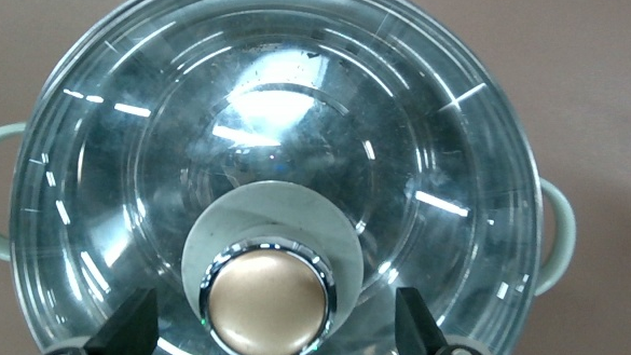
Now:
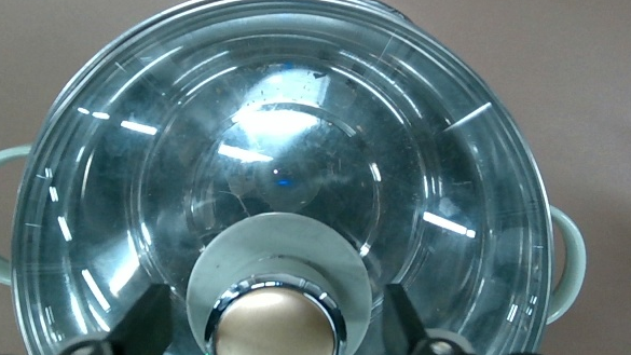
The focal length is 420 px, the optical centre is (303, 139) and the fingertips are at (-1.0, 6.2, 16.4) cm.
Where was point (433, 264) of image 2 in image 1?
[425, 242]
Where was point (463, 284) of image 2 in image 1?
[454, 261]
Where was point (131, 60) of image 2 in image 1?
[121, 39]
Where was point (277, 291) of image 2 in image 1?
[269, 253]
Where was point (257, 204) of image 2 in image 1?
[251, 179]
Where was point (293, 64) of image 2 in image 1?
[287, 44]
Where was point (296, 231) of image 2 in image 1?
[288, 198]
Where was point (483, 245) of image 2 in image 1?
[475, 223]
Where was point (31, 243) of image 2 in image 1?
[29, 227]
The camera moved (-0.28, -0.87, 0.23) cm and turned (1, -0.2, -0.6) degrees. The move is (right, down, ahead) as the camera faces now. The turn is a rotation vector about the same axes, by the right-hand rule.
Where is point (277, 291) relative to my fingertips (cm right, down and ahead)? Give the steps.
Match in image 1: (269, 253)
Lens distortion: small
Corrected for the turn = (269, 253) rotated by (-1, 0.2, 0.6) degrees = (269, 261)
Disparity in y = 261 - 291 = -30 px
Pixels from centre = 261 - 139 = 122 px
Depth = (focal length · move down - pixels from centre · move ahead) / disparity = (420 · (-0.87) - 122 · 0.23) / (-30) = (-365.4 - 28.06) / (-30) = -393.46 / (-30) = 13.1 cm
Right of the camera = (x - centre x) · depth / focal length = (277 - 303) · 13.1 / 420 = -0.8 cm
Down from the camera = (y - centre y) · depth / focal length = (291 - 139) · 13.1 / 420 = 4.7 cm
Offset = (right, down, depth) - fingertips = (-0.8, 4.7, 13.1) - (-1.0, 6.2, 16.4) = (0.2, -1.5, -3.3) cm
Between the fingers? maybe
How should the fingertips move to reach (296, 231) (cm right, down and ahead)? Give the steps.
Match in image 1: (288, 198)
Lens distortion: small
Corrected for the turn = (288, 198) rotated by (-1, 0.2, 0.6) degrees = (289, 205)
Disparity in y = 205 - 231 = -26 px
Pixels from centre = 205 - 139 = 66 px
Depth = (focal length · move down - pixels from centre · move ahead) / disparity = (420 · (-0.87) - 66 · 0.23) / (-26) = (-365.4 - 15.18) / (-26) = -380.58 / (-26) = 14.6 cm
Right of the camera = (x - centre x) · depth / focal length = (296 - 303) · 14.6 / 420 = -0.2 cm
Down from the camera = (y - centre y) · depth / focal length = (231 - 139) · 14.6 / 420 = 3.2 cm
Offset = (right, down, depth) - fingertips = (-0.2, 3.2, 14.6) - (-1.0, 6.2, 16.4) = (0.8, -3.0, -1.8) cm
Between the fingers? no
